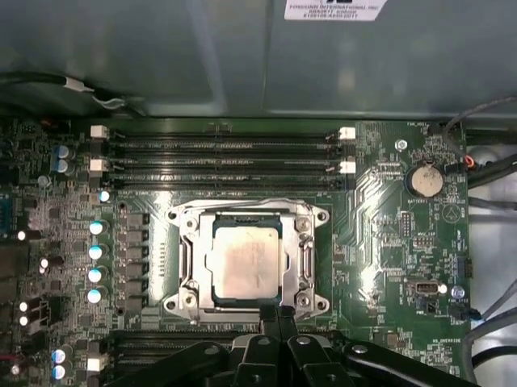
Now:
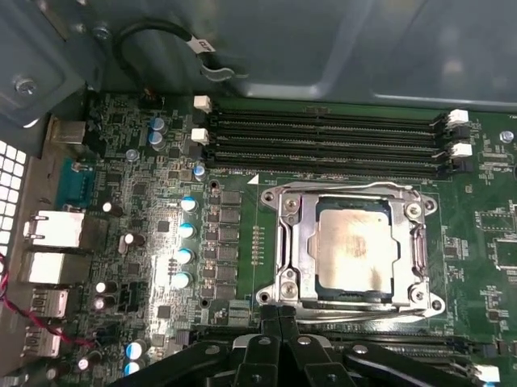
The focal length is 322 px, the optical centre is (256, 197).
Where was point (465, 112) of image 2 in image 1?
[353, 129]
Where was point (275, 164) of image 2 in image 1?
[177, 184]
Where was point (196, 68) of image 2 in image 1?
[90, 98]
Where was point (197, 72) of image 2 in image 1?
[92, 100]
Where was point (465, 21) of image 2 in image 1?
[317, 66]
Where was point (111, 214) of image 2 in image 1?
[30, 239]
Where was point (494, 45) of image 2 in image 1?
[358, 80]
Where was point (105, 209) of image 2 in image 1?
[20, 237]
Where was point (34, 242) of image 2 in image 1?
out of view
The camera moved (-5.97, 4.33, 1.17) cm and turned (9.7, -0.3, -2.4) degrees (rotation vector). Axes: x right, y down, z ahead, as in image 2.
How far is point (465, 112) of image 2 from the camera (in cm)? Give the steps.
Same point in image 1: (353, 129)
Lens distortion: small
Without the rotation = (353, 129) rotated by (-9.7, 0.3, 2.4) degrees = (354, 188)
Disparity in x = 354 - 465 = -111 px
Pixels from centre = 354 - 256 = 98 px
Depth = (focal length × move right - pixels from centre × move ahead) / disparity = (322 × (-5.97) - 98 × 1.17) / (-111) = (-1922.34 - 114.66) / (-111) = -2037 / (-111) = 18.4 cm
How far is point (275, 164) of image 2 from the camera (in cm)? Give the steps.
Same point in image 1: (177, 184)
Lens distortion: small
Without the rotation = (177, 184) rotated by (-9.7, 0.3, 2.4) degrees = (178, 235)
Disparity in x = 178 - 275 = -97 px
Pixels from centre = 178 - 256 = -78 px
Depth = (focal length × move right - pixels from centre × move ahead) / disparity = (322 × (-5.97) - (-78) × 1.17) / (-97) = (-1922.34 - (-91.26)) / (-97) = -1831.08 / (-97) = 18.9 cm
